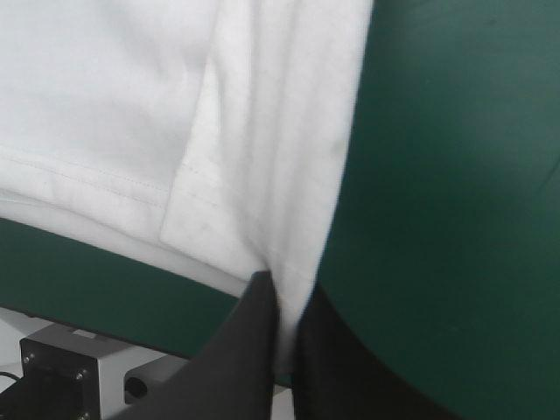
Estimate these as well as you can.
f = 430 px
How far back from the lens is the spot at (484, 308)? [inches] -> 6.7
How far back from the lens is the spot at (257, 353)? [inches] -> 3.1
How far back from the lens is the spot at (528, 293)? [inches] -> 6.4
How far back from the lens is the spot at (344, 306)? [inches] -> 7.4
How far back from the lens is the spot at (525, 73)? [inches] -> 5.7
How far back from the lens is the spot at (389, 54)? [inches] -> 6.2
